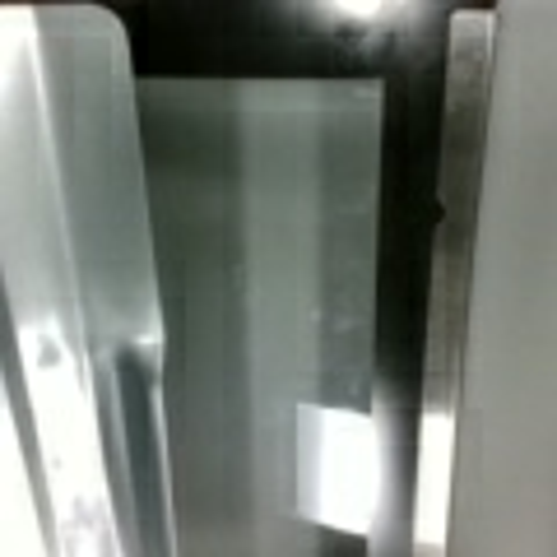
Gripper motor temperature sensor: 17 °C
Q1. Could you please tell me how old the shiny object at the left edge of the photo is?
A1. I'm sorry, but I can't tell its age from a photo.

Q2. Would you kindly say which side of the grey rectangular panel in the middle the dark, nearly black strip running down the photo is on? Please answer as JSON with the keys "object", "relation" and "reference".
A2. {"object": "dark strip", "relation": "right of", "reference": "grey rectangular panel"}

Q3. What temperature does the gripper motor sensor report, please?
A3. It reports 17 °C.

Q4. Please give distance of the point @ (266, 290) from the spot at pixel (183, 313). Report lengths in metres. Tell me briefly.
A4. Just about 0.036 meters.

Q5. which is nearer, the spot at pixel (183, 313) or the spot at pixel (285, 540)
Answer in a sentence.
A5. The spot at pixel (183, 313) is closest.

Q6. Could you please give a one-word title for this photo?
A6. Metallic

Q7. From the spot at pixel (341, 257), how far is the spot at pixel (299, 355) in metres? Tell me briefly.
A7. Estimated: 0.047 meters.

